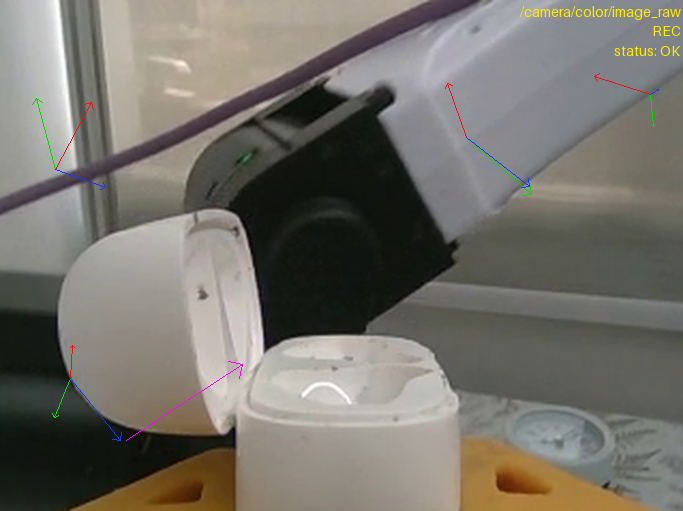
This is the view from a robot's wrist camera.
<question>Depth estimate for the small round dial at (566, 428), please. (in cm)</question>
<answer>65.5</answer>
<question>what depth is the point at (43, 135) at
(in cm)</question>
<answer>92.2</answer>
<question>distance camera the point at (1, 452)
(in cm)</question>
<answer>23.3</answer>
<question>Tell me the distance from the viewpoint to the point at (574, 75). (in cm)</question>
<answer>25.7</answer>
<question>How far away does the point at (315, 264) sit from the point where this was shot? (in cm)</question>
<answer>22.6</answer>
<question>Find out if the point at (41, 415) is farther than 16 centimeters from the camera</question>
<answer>yep</answer>
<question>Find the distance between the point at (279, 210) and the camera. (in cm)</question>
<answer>23.1</answer>
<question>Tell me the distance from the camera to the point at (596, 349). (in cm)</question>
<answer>86.4</answer>
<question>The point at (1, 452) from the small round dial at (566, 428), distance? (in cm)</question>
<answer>50.3</answer>
